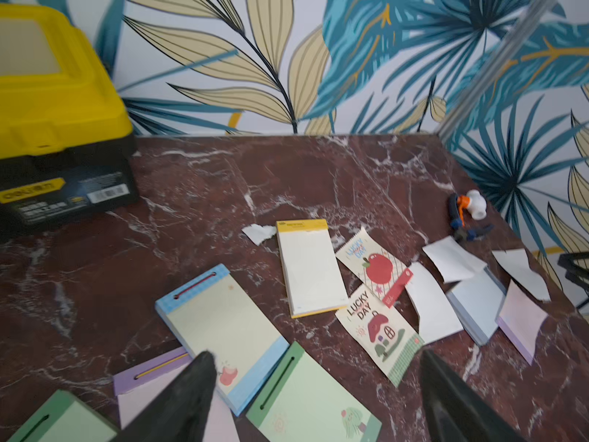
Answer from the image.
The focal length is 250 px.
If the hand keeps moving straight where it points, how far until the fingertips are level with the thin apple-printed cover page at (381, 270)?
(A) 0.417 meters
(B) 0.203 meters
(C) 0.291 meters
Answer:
(C) 0.291 meters
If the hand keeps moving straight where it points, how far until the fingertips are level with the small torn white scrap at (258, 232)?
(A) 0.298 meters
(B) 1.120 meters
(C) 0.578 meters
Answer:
(A) 0.298 meters
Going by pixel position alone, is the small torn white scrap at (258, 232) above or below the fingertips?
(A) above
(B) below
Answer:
(A) above
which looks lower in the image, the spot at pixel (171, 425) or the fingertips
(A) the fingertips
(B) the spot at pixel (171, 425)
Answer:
(B) the spot at pixel (171, 425)
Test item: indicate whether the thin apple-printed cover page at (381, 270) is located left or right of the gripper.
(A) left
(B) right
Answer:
(B) right
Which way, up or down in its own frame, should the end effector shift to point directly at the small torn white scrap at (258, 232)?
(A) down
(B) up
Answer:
(A) down
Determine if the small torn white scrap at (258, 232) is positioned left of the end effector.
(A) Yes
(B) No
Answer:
(A) Yes
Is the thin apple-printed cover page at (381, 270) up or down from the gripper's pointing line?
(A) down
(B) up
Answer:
(A) down
